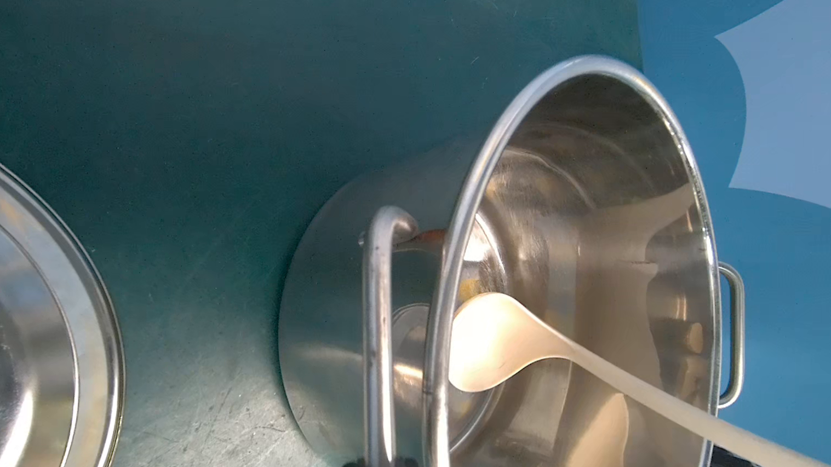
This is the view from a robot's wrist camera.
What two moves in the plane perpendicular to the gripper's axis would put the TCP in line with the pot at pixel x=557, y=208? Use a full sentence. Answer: The in-plane displacement from the gripper axis to the pot at pixel x=557, y=208 amounts to 139 millimeters to the right and 23 millimeters down.
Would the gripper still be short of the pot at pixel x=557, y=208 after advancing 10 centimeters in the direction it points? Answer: Yes.
